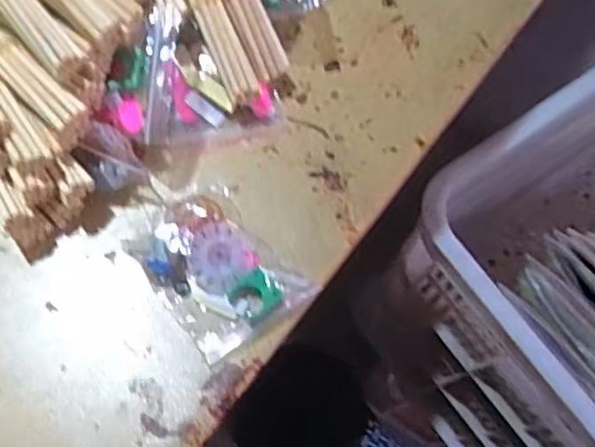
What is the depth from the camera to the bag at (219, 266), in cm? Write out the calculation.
Opposite edges: (166, 198), (265, 334)
True size parallel to the image plane: about 10.1 cm
Size in the image = sqrt((265 - 166)^2 + (334 - 198)^2) = 168 px
Focal length: about 620 px
Distance = focal length * true size / size in the image = 620 * 10.1 / 168 = 37.3 cm
